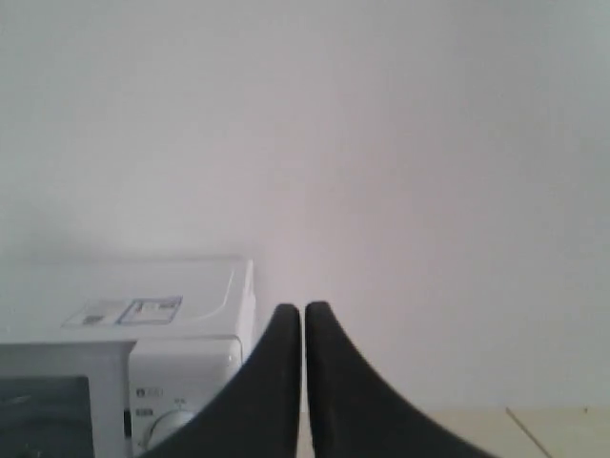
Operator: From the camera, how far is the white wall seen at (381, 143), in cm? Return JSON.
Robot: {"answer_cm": 63.3}
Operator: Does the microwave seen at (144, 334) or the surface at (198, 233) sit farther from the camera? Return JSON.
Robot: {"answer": "surface at (198, 233)"}
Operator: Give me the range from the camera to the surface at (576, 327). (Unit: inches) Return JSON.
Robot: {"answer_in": 27.5}
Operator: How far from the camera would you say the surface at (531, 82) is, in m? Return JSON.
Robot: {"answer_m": 0.628}
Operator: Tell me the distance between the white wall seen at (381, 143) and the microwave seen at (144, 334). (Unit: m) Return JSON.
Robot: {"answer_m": 0.392}
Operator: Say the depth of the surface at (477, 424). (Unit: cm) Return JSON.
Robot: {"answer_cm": 68.5}
